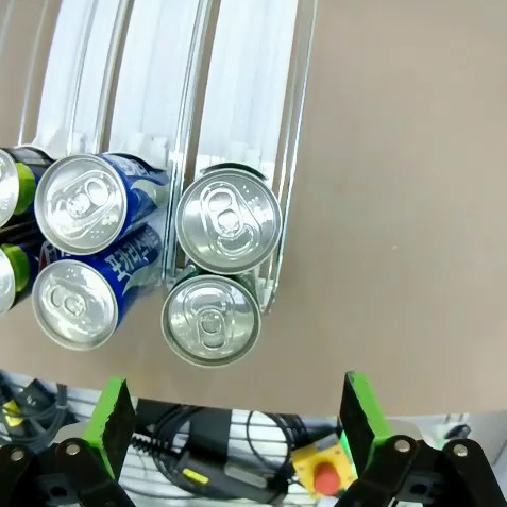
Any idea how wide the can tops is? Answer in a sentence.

The can tops has a width of 5 centimeters.

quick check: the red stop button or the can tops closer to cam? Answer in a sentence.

Of the can tops and the red stop button, the one nearer the lens is the can tops.

